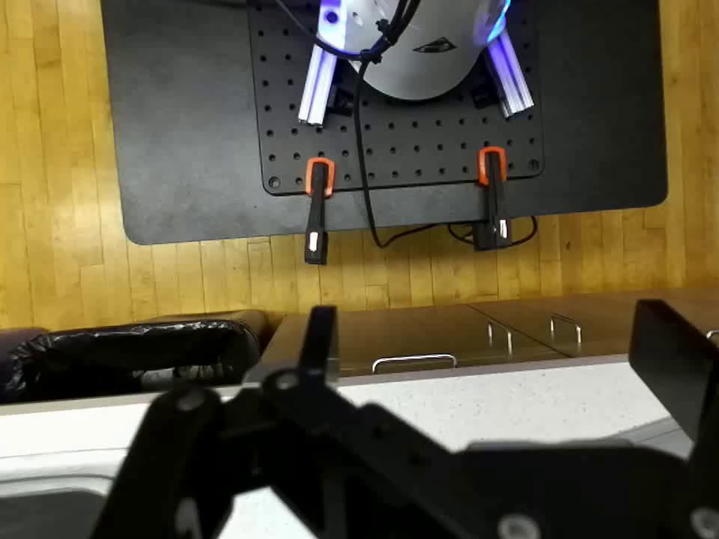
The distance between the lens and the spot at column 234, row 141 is 0.579 m.
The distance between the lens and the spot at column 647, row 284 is 1.432 m.
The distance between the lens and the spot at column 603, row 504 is 0.080 m.
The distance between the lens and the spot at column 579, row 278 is 1.427 m.
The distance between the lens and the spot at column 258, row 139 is 0.579 m.
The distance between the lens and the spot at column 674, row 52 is 1.405 m.
